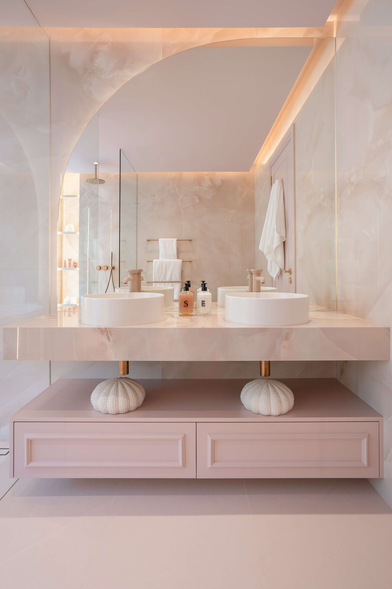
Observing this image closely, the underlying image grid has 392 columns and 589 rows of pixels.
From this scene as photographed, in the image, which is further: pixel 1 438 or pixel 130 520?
pixel 1 438

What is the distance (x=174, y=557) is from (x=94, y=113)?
2399 mm

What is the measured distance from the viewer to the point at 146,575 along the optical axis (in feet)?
3.87

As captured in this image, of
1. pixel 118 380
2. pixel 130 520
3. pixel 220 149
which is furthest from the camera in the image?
pixel 220 149

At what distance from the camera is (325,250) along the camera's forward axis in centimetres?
211

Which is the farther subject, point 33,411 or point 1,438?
point 1,438

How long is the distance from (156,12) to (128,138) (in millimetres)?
682

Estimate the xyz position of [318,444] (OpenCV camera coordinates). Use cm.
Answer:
(59, 72, 157)

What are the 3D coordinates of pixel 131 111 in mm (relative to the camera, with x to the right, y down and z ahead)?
(-411, -1164, 2086)

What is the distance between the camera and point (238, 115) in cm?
205

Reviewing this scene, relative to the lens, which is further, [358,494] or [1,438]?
[1,438]

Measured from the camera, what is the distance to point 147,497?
5.28 feet

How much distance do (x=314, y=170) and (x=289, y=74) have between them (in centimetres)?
61

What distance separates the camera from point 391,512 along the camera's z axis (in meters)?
1.50

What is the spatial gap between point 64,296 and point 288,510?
69.1 inches

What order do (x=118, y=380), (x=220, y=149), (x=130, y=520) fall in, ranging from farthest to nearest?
(x=220, y=149), (x=118, y=380), (x=130, y=520)

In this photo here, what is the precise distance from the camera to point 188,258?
2.05 metres

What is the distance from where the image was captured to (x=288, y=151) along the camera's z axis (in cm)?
206

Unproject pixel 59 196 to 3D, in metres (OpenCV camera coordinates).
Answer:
(-0.89, -0.64, 2.14)

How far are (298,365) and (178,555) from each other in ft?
4.26

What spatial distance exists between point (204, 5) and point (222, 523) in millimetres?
2636

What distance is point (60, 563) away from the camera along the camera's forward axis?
1225 millimetres

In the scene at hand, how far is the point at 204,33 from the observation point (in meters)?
2.07
